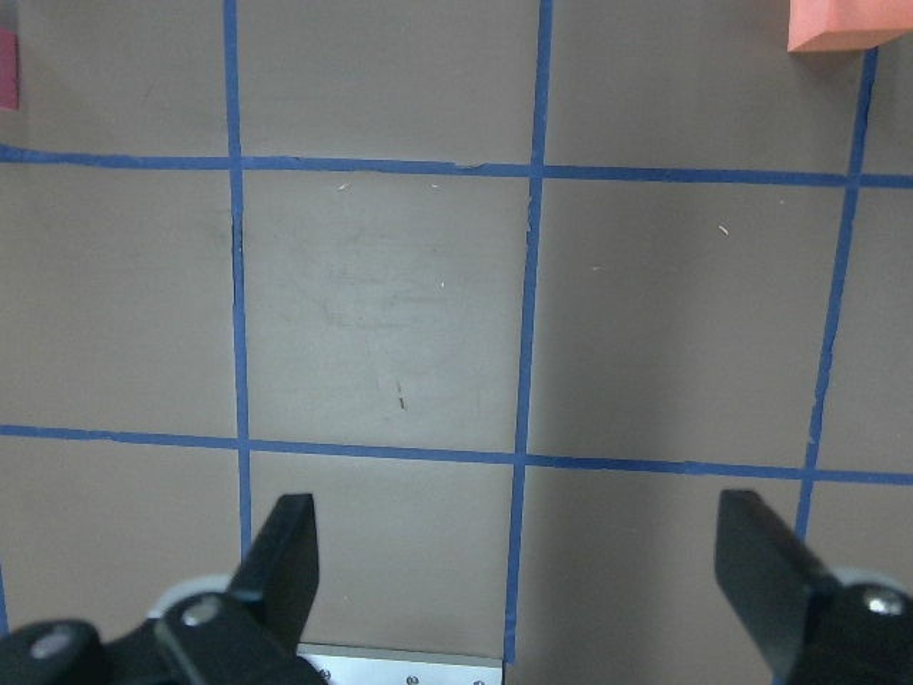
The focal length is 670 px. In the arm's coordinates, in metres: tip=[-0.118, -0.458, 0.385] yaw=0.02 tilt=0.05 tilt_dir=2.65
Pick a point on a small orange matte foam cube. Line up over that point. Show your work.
Small orange matte foam cube: at (822, 24)
Going straight down, the gripper lands at: (513, 300)
Gap right in the image: about 0.204 m
Gap up in the image: about 0.189 m
Image right, in the arm's axes = (cos(yaw), sin(yaw)) = (cos(0.02), sin(0.02)) = (1.000, 0.020)
Image up, in the arm's axes = (-sin(yaw), cos(yaw)) = (-0.020, 1.000)
Move = gap right * image right + gap up * image up = 0.204 * (1.000, 0.020) + 0.189 * (-0.020, 1.000) = (0.200, 0.193) m
New position = tip + move = (-0.118, -0.458) + (0.200, 0.193) = (0.082, -0.265) m
Length of the move = sqrt(0.200^2 + 0.193^2) = 0.278 m
Lined up before the move (within 0.02 m)? 0.278 >= 0.02, so no
